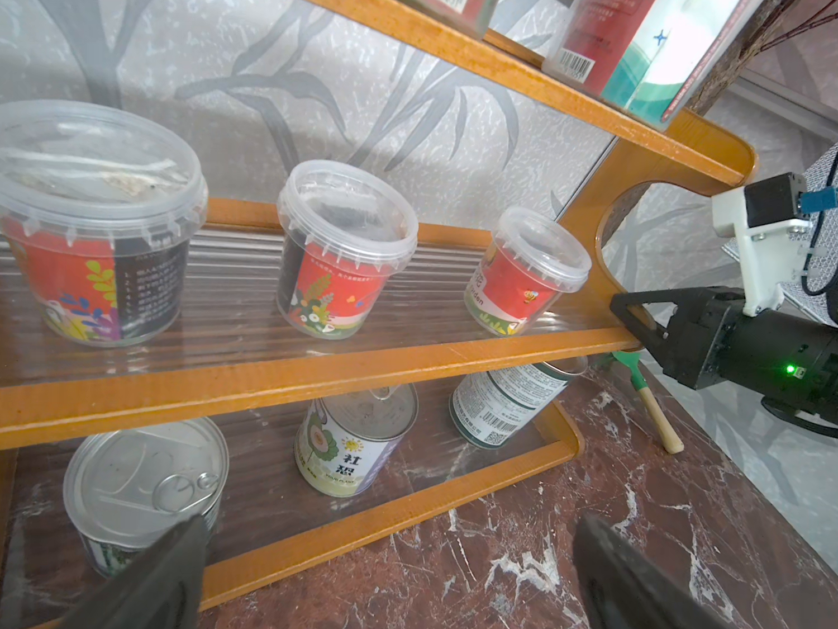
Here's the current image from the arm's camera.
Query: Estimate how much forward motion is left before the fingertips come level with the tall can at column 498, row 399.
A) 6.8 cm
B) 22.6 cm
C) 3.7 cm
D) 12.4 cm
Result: B
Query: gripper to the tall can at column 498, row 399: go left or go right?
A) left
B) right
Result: B
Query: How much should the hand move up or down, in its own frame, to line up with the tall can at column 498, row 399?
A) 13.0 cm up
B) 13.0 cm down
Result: B
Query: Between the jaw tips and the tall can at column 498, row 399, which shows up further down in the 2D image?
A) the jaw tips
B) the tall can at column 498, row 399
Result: A
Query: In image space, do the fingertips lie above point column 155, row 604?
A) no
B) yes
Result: B
